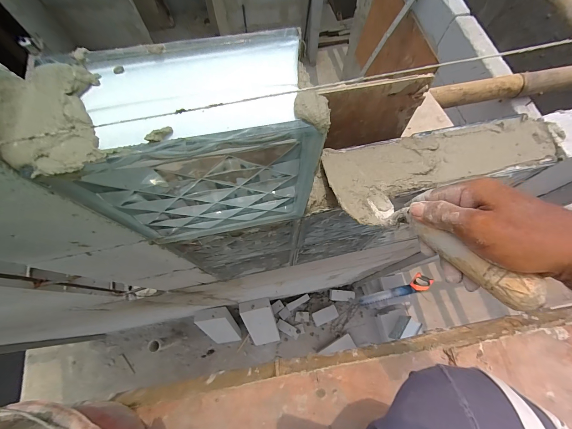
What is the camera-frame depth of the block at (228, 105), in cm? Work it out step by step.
Edges: (98, 133), (323, 135)
Real size across the view ~ 22.2 cm
Size in the image = sqrt((323 - 98)**2 + (135 - 133)**2) = 225 px
Focal length ~ 260 px
Distance = focal length * real size / size in the image = 260 * 22.2 / 225 = 25.7 cm
